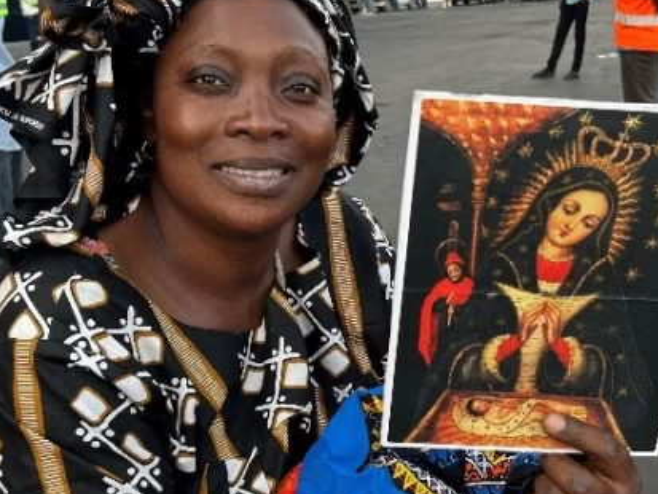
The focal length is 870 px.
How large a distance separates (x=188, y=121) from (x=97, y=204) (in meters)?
0.19

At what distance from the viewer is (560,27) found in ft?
32.0

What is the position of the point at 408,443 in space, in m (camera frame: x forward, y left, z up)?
(1.02, -0.09, -0.23)

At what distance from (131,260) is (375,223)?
1.80 feet

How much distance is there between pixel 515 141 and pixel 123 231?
2.00ft

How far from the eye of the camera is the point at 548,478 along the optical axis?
1.08m

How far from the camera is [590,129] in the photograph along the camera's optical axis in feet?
3.05

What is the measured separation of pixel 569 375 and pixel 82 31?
2.54ft

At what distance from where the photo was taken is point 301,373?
1318 mm

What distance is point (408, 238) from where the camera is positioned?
937 millimetres

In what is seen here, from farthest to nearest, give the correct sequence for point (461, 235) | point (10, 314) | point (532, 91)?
point (532, 91)
point (10, 314)
point (461, 235)

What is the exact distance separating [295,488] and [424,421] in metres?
0.25

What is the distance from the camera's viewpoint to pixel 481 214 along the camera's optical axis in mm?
948

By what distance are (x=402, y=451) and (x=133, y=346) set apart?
1.34ft

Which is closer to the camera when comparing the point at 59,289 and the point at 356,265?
the point at 59,289

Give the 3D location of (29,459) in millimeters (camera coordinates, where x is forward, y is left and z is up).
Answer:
(1056, 357, -255)

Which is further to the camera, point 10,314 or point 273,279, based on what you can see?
point 273,279

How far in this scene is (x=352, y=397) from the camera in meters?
1.27

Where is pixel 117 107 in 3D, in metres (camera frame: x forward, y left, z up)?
(1.24, 0.29, 0.19)

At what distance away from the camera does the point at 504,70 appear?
10798mm

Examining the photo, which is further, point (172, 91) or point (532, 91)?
point (532, 91)

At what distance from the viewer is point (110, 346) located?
44.4 inches

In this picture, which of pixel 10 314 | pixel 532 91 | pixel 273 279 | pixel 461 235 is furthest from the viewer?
pixel 532 91
